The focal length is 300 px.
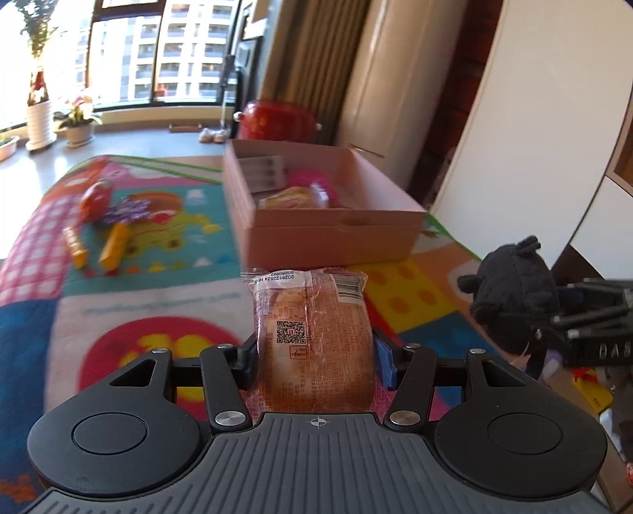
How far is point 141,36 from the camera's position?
167.2 cm

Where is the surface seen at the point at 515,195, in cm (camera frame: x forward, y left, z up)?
(63.9, -52.9, 16.9)

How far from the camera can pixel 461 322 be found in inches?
10.99

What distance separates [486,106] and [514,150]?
0.159 meters

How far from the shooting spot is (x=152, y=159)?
1.408 feet

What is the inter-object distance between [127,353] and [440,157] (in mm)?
1236

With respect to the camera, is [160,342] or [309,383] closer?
[309,383]

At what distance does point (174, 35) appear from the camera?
181.6 centimetres

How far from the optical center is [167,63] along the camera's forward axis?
1969mm

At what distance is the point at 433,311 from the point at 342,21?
107.7cm

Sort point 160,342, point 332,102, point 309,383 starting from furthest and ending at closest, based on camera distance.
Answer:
point 332,102
point 160,342
point 309,383

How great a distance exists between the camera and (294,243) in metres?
0.269

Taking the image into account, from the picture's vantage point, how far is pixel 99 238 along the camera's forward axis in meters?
0.254

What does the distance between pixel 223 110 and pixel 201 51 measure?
0.661 metres

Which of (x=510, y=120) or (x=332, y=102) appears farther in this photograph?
(x=332, y=102)

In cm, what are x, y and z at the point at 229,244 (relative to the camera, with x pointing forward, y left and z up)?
(30.1, 8.9, 1.6)

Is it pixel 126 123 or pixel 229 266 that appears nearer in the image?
pixel 229 266

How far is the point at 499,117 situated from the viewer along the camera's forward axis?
62.8cm

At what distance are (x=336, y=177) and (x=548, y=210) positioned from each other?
55.2 cm

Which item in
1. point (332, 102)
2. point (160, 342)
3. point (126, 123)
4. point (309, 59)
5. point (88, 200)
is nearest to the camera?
point (160, 342)

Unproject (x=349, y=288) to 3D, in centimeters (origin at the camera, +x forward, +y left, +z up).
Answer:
(13.5, -1.6, -1.3)

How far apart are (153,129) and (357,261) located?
2.537m

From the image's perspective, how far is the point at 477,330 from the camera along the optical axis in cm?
27.4
